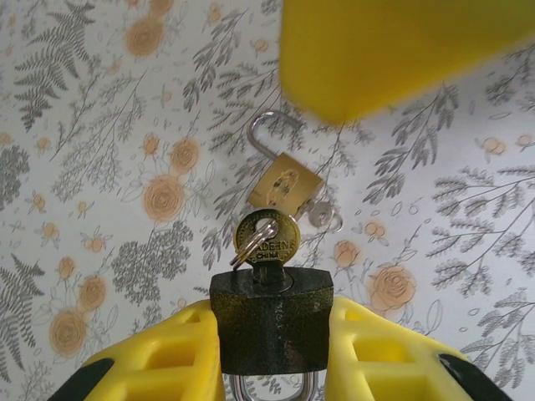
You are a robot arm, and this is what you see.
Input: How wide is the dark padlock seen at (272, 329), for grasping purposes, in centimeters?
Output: 2.8 cm
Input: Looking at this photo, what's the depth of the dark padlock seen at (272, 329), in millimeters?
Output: 81 mm
